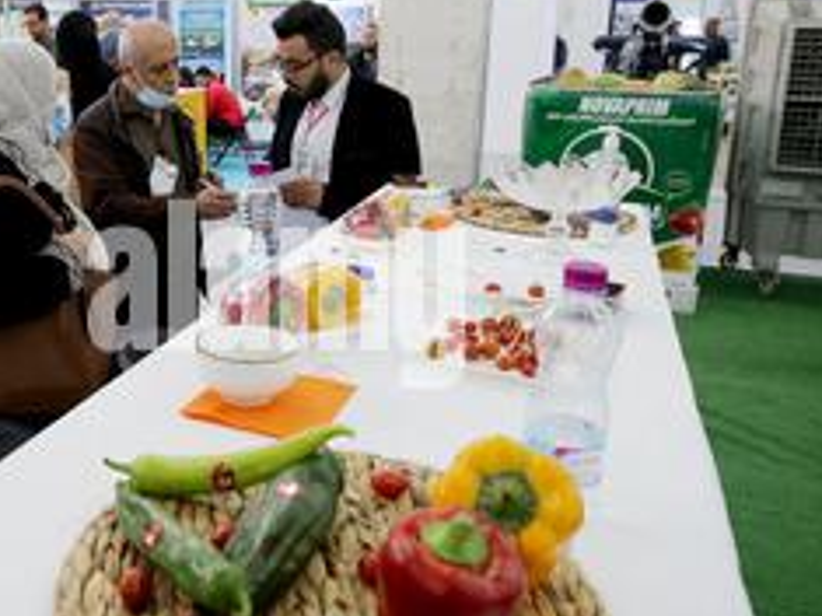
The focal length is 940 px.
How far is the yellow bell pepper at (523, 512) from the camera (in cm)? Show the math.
Endpoints: (457, 452), (572, 540)
True span ≈ 15.4 cm
Apparent span = √((572 - 457)² + (540 - 452)²) = 145 px
Distance = focal length · true span / apparent span = 940 · 15.4 / 145 = 99.8 cm
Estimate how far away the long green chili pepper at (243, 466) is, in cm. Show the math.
Endpoints: (109, 469), (352, 430)
True span ≈ 31.5 cm
Apparent span = √((352 - 109)² + (469 - 430)²) = 246 px
Distance = focal length · true span / apparent span = 940 · 31.5 / 246 = 120.4 cm
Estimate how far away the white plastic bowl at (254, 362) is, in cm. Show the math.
Endpoints: (196, 352), (300, 352)
True span ≈ 17.2 cm
Apparent span = 300 - 196 = 104 px
Distance = focal length · true span / apparent span = 940 · 17.2 / 104 = 155.5 cm
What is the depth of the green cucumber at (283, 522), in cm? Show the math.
Endpoints: (338, 453), (242, 577)
True span ≈ 17.3 cm
Apparent span = √((338 - 242)² + (577 - 453)²) = 157 px
Distance = focal length · true span / apparent span = 940 · 17.3 / 157 = 103.6 cm
